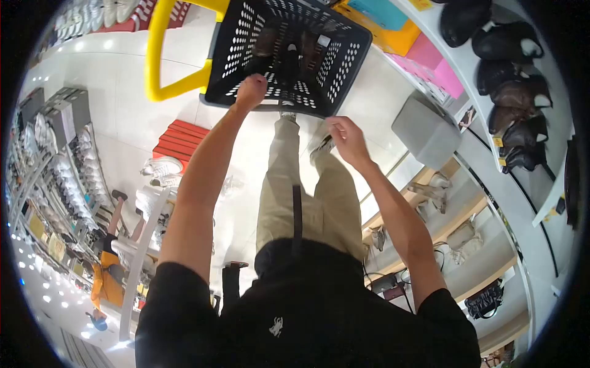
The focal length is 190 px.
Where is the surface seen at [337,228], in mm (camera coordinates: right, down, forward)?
(134, 149, 562)

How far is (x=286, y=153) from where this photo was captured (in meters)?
0.697

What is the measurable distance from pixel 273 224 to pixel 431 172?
121.2 centimetres

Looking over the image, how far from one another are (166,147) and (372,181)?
1050 millimetres

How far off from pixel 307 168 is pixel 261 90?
730mm

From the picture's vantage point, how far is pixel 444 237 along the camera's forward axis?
90.8cm

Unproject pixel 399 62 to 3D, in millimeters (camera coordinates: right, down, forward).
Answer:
(563, -638, 742)

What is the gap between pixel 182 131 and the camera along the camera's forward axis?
1.031m

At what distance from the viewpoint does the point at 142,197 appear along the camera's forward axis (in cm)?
87.3

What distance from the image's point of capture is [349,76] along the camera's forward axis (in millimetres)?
566

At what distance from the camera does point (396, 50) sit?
610 mm

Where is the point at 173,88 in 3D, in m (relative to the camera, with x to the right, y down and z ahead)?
(-0.235, -0.182, 0.279)

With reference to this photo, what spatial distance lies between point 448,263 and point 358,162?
125.0cm

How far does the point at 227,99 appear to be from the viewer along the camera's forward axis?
1.719 feet

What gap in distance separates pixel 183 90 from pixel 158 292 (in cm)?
38.2

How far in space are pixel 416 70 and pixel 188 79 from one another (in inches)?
37.01

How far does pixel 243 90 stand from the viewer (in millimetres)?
420

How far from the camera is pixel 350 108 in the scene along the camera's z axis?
1.238 metres
